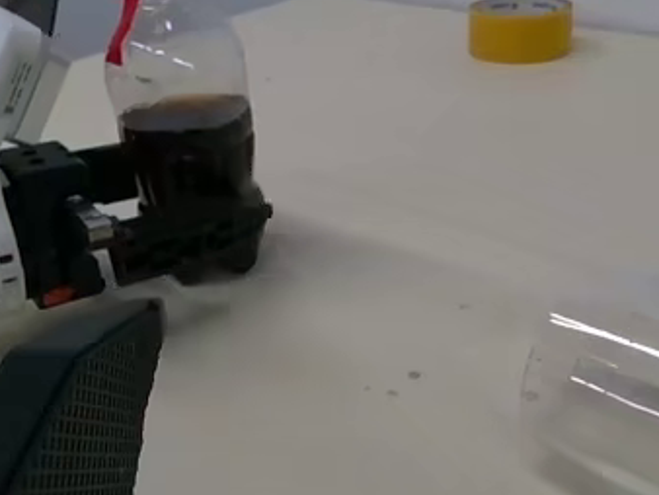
Is the spot at [578, 486] or is the spot at [270, 380] the farther one from the camera?
The spot at [270, 380]

What distance is the spot at [408, 453] from the camera at?
25.5 centimeters

Along the camera's viewing axis, how much farther is the spot at [404, 143] than the spot at [361, 207]?
7.4 centimeters

What's the depth of the spot at [10, 119] in this frame?
27.6 centimeters

